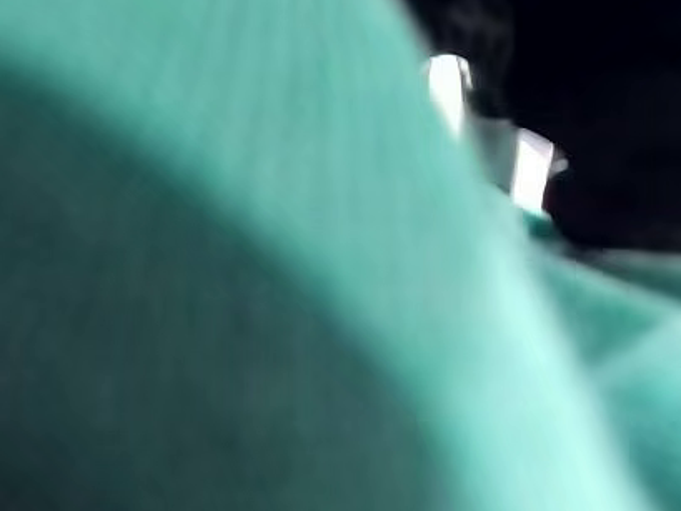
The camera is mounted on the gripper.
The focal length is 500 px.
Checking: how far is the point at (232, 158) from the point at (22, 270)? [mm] roughly 11 millimetres
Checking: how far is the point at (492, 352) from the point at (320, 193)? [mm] roughly 12 millimetres
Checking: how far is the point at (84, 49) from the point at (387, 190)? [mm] roughly 16 millimetres
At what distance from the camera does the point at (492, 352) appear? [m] Roughly 0.025 metres from the viewpoint.
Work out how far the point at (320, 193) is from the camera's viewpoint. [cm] Around 2.7 centimetres.
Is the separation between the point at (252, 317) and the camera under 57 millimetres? yes
